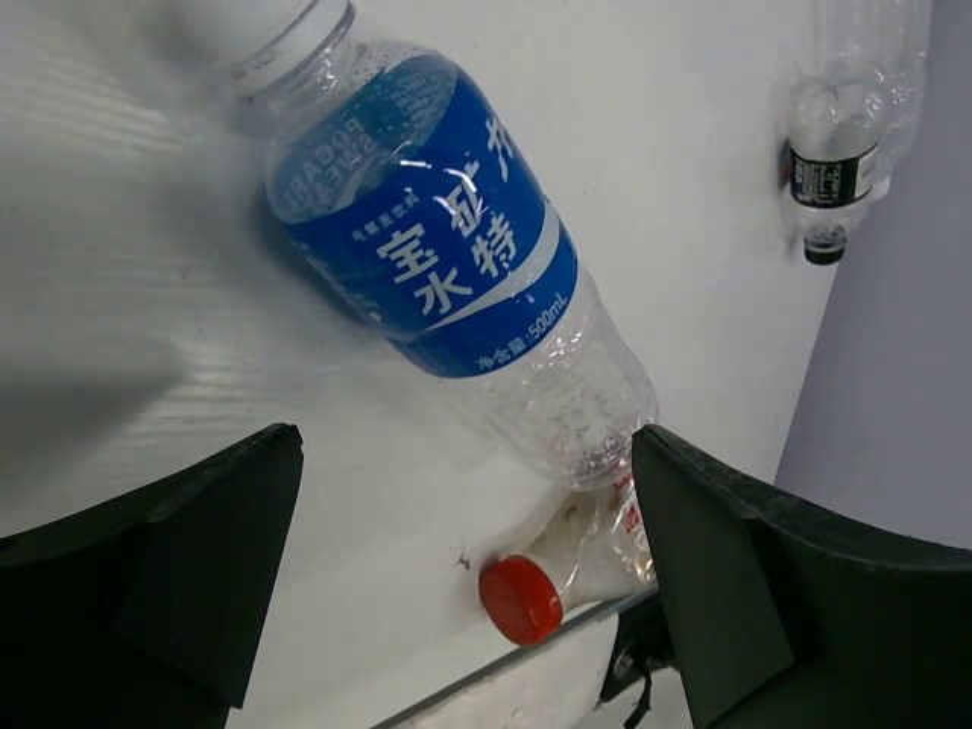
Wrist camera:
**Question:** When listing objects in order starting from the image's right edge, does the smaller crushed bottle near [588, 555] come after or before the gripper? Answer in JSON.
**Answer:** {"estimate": "before"}

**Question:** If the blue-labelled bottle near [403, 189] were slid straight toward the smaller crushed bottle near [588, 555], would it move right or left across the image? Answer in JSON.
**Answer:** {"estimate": "right"}

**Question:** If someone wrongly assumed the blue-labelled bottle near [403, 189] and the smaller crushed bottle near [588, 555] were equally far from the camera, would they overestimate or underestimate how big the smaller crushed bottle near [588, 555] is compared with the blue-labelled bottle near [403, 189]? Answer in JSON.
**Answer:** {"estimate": "underestimate"}

